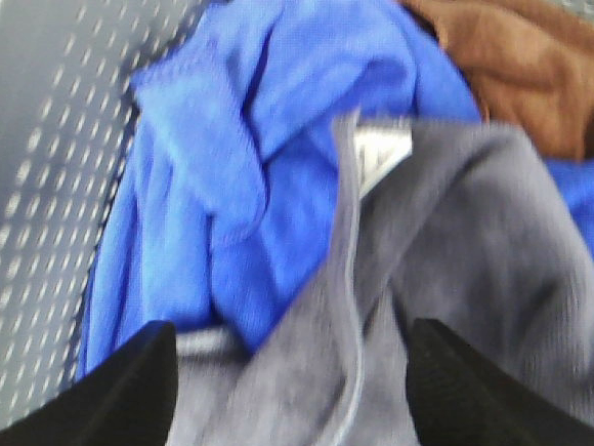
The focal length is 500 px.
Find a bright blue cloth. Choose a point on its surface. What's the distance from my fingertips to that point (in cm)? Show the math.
Where the fingertips would meet: pixel (290, 356), depth ≈ 12.1 cm
Bright blue cloth: pixel (243, 155), depth ≈ 19.6 cm
Forward = object depth − fingertip depth = 19.6 − 12.1 = 7.5 cm
Right of the fingertips ≈ -1.8 cm
Down from the fingertips ≈ -5.8 cm
Total distance = √(forward² + right² + down²) = √(7.5² + (-1.8)² + (-5.8)²) = 9.7 cm
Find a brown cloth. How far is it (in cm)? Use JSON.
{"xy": [528, 62], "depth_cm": 23.8}
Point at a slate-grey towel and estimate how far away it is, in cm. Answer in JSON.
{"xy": [446, 297], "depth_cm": 19.8}
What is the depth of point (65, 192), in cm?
17.9
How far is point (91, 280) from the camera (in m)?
0.213
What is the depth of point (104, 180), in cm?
20.2
